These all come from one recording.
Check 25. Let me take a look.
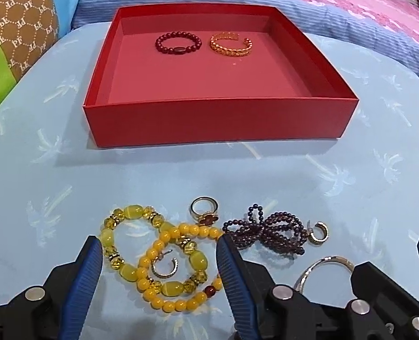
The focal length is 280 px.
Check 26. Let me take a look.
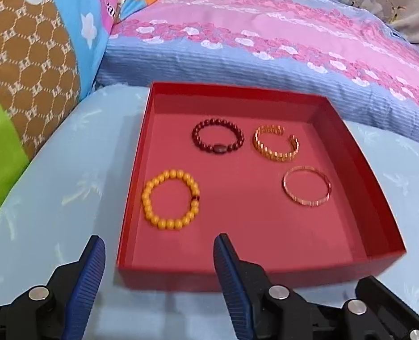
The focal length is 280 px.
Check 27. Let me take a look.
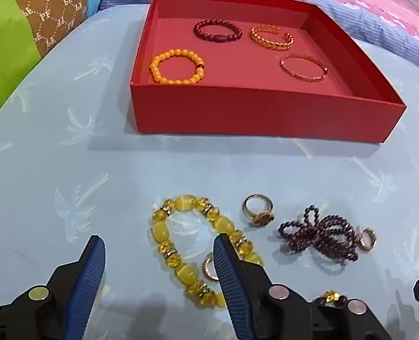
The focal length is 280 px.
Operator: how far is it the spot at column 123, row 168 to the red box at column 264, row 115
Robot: 113 mm
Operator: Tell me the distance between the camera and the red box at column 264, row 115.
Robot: 205 mm
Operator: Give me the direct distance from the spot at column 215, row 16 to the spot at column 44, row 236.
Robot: 355 mm
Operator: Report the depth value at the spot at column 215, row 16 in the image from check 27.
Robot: 355 mm
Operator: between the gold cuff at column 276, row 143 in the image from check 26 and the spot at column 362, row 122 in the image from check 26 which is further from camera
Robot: The spot at column 362, row 122 in the image from check 26
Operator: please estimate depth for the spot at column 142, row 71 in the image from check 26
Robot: 457 mm
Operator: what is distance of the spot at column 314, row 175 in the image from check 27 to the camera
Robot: 210 mm
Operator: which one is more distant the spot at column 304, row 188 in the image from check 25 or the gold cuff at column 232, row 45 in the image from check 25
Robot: The gold cuff at column 232, row 45 in the image from check 25
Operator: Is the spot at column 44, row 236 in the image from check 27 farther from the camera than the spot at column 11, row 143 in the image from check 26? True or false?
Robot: False
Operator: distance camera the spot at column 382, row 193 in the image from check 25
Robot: 227 mm
